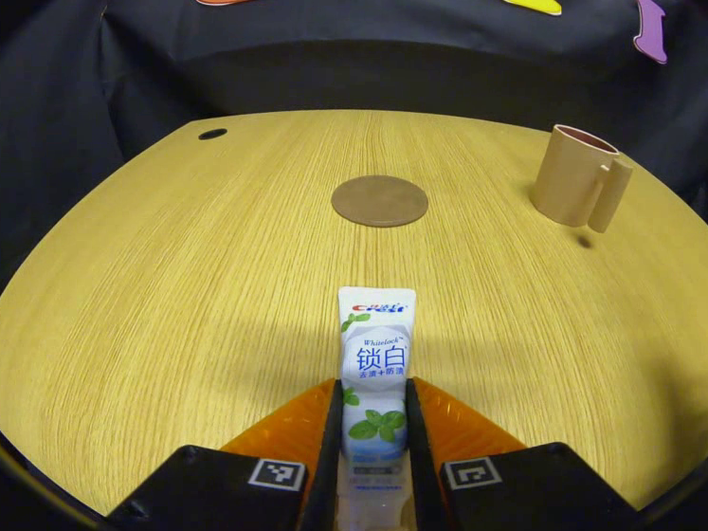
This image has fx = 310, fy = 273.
Input: What's the depth of point (149, 99) in this frame? Report lengths in cm. No need to be exact. Return JSON.
Output: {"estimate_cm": 47}
Input: What's the depth of point (200, 142) in this frame? Report lengths in cm. No need to be exact. Return JSON.
Output: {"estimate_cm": 44}
Input: What's the depth of point (194, 146) in this frame? Report lengths in cm. No need to be exact. Return JSON.
Output: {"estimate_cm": 43}
Input: What's the depth of point (562, 189) in this frame? Report lengths in cm. No need to be exact. Return JSON.
Output: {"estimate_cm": 24}
Input: What's the depth of point (308, 228) in this frame? Report lengths in cm. No need to be exact. Return JSON.
Output: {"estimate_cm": 26}
